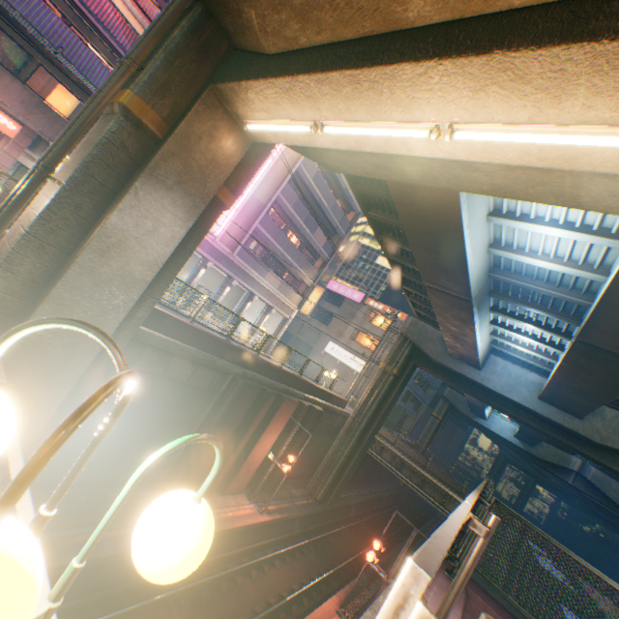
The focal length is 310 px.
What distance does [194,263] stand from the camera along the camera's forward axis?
1210 inches

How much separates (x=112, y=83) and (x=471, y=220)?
9093 millimetres

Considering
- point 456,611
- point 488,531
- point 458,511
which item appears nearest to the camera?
point 458,511

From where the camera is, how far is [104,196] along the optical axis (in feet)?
21.3

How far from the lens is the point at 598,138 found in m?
3.30

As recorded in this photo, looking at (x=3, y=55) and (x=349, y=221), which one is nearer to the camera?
(x=3, y=55)

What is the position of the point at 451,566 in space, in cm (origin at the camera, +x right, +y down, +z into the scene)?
(221, 401, 483)

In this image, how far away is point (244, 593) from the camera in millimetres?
13055

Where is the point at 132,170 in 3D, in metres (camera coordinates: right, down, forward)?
(-3.82, -2.99, 6.66)

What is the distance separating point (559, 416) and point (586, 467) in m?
26.8

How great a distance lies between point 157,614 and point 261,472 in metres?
8.36

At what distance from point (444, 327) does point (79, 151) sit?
55.0ft

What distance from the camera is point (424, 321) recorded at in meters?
23.5

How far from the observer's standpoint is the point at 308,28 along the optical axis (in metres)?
4.97

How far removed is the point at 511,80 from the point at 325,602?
18.5m

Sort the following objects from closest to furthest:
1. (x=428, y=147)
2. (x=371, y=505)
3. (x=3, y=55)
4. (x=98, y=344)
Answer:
(x=428, y=147)
(x=98, y=344)
(x=3, y=55)
(x=371, y=505)

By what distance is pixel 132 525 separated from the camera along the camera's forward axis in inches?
441

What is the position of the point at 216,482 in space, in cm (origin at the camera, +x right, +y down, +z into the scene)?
(-464, 858, 1538)

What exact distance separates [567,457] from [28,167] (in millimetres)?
53780

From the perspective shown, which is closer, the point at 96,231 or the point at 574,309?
the point at 96,231

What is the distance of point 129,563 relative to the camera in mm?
10523

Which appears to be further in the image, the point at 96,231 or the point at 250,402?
the point at 250,402

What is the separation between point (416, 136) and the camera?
4629 millimetres
